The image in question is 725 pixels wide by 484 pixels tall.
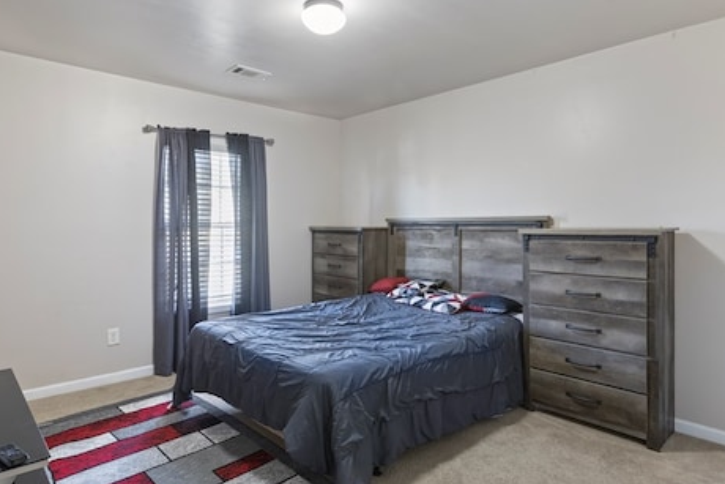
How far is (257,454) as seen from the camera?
2.46 metres

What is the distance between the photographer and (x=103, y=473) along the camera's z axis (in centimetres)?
224

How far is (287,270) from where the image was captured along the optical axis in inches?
183

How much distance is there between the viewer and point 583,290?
2.86 metres

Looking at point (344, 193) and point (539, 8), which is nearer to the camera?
point (539, 8)

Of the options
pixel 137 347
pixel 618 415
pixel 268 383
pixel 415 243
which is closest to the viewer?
pixel 268 383

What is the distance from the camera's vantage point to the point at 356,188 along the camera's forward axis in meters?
4.96

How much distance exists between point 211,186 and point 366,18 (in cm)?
212

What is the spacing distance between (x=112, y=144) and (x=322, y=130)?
2174 mm

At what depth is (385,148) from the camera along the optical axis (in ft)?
15.2

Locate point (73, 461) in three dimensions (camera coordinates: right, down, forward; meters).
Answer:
(-1.52, 1.15, 2.35)

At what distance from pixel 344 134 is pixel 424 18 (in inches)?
102

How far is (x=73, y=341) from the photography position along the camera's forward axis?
10.8 feet

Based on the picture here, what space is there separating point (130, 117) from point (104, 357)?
6.20 ft

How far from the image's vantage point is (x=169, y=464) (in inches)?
92.1

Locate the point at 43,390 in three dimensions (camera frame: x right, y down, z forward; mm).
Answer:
(-2267, 1046, 3146)

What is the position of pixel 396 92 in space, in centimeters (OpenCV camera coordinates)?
(29, -134, 408)

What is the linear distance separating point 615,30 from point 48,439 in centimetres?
414

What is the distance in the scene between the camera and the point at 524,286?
3.14m

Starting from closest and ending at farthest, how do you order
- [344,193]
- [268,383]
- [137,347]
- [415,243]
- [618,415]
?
[268,383] < [618,415] < [137,347] < [415,243] < [344,193]

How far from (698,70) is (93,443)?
4114mm

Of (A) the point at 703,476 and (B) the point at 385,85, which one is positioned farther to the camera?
(B) the point at 385,85
